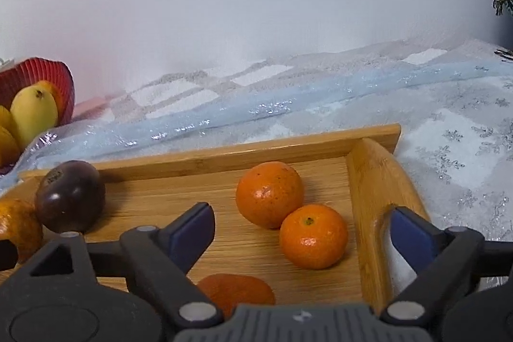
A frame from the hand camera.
Question: If you measured straight from the orange at <314, 233> to the red bowl at <0, 88> with a ruler, what would you get, in cm?
Answer: 58.6 cm

Question: Quick check: width of the orange at <314, 233>, in cm?
Answer: 3.7 cm

Question: Need the farther of the dark round fruit at <69, 201> and the orange at <314, 233> from the camera.
Answer: the dark round fruit

